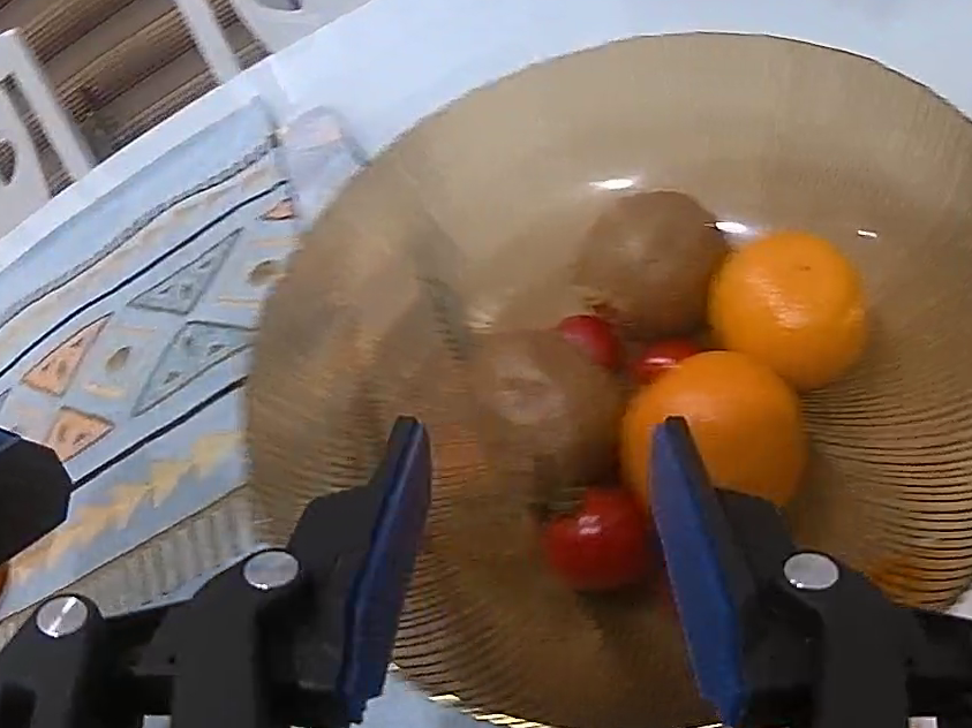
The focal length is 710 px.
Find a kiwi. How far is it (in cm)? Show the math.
Pixel: (652, 252)
Opposite edges: (626, 332), (674, 192)
Span in the image = √((674 − 626)² + (332 − 192)²) = 148 px
Physical span ≈ 5.5 cm
Depth = focal length × physical span / span in the image = 710 × 5.5 / 148 = 26.4 cm
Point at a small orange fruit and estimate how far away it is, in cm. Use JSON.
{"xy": [741, 414], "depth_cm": 18.5}
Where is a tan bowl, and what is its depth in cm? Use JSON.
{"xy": [453, 236], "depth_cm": 30.6}
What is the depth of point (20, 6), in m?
1.371
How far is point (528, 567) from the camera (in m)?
0.219
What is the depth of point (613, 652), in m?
0.184
